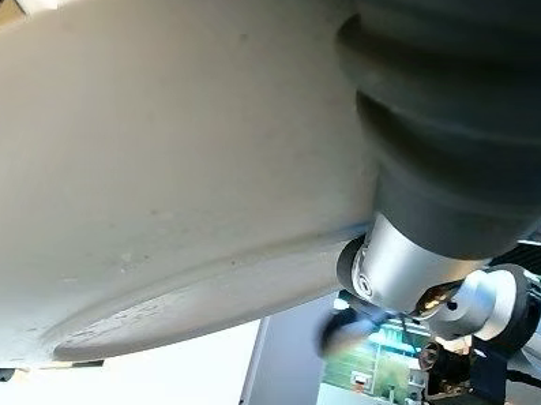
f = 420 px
Point column 201, row 109 lies at roughly 94 mm from the camera.
Between point column 476, row 363 and point column 342, row 191, the one more in the foreground is point column 342, row 191.
From where the picture was taken, point column 49, row 102 is about 91 mm away.
